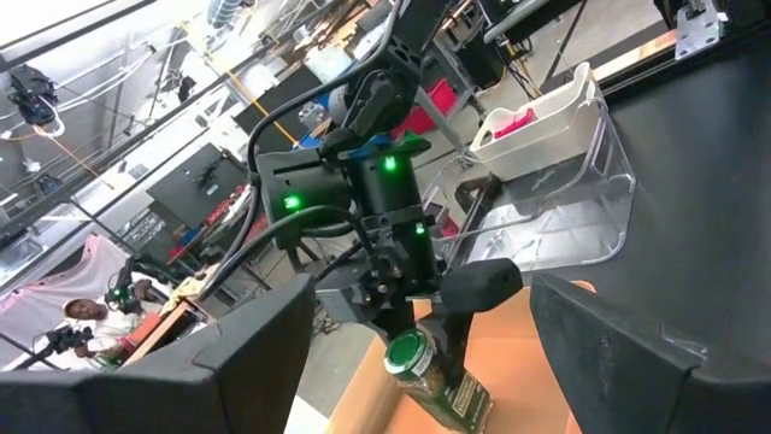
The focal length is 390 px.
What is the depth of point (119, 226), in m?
4.046
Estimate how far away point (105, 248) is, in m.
3.694
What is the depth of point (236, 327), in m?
0.072
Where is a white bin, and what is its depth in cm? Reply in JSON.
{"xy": [552, 139], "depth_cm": 57.4}
